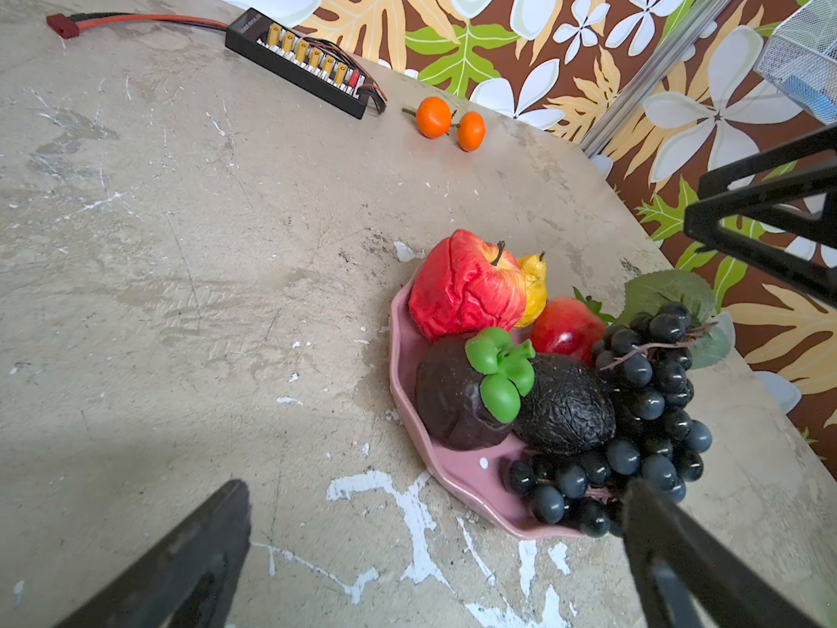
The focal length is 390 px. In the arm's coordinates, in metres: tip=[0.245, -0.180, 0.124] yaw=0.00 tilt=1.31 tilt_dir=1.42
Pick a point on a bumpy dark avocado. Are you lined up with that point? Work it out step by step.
Bumpy dark avocado: at (564, 422)
Spot straight below the gripper: (304, 592)
Error right in the image ~ 0.118 m
Error up in the image ~ 0.077 m
Image right, in the arm's axes = (cos(yaw), sin(yaw)) = (cos(0.00), sin(0.00)) = (1.000, 0.000)
Image up, in the arm's axes = (-sin(yaw), cos(yaw)) = (0.000, 1.000)
Move = error right * image right + error up * image up = 0.118 * (1.000, 0.000) + 0.077 * (0.000, 1.000) = (0.118, 0.077) m
Target = tip + move = (0.245, -0.180) + (0.118, 0.077) = (0.363, -0.103) m
Distance to move = sqrt(0.118**2 + 0.077**2) = 0.141 m
Lined up (within 0.02 m)? 0.141 >= 0.02, so no
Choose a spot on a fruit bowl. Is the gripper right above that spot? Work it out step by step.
Fruit bowl: at (499, 506)
Spot straight below the gripper: (304, 592)
Error right in the image ~ 0.098 m
Error up in the image ~ 0.043 m
Image right, in the arm's axes = (cos(yaw), sin(yaw)) = (cos(0.00), sin(0.00)) = (1.000, 0.000)
Image up, in the arm's axes = (-sin(yaw), cos(yaw)) = (0.000, 1.000)
Move = error right * image right + error up * image up = 0.098 * (1.000, 0.000) + 0.043 * (0.000, 1.000) = (0.098, 0.043) m
Target = tip + move = (0.245, -0.180) + (0.098, 0.043) = (0.343, -0.137) m
Distance to move = sqrt(0.098**2 + 0.043**2) = 0.107 m
Lined up (within 0.02 m)? 0.107 >= 0.02, so no
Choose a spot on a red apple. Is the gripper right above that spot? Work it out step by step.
Red apple: at (468, 287)
Spot straight below the gripper: (304, 592)
Error right in the image ~ 0.044 m
Error up in the image ~ 0.130 m
Image right, in the arm's axes = (cos(yaw), sin(yaw)) = (cos(0.00), sin(0.00)) = (1.000, 0.000)
Image up, in the arm's axes = (-sin(yaw), cos(yaw)) = (0.000, 1.000)
Move = error right * image right + error up * image up = 0.044 * (1.000, 0.000) + 0.130 * (0.000, 1.000) = (0.044, 0.130) m
Target = tip + move = (0.245, -0.180) + (0.044, 0.130) = (0.289, -0.050) m
Distance to move = sqrt(0.044**2 + 0.130**2) = 0.137 m
Lined up (within 0.02 m)? 0.137 >= 0.02, so no
